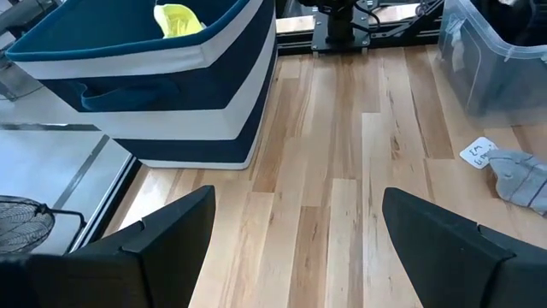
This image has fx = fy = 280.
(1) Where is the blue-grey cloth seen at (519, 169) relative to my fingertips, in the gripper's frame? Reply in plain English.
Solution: Using the gripper's own axes, the move from the fingertips to the blue-grey cloth seen at (519, 169) is 32.0 cm right, 8.8 cm down and 24.8 cm forward.
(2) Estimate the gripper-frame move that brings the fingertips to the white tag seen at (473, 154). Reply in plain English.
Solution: The fingertips will meet the white tag seen at (473, 154) after a gripper-frame move of 29.6 cm right, 8.7 cm down and 30.5 cm forward.
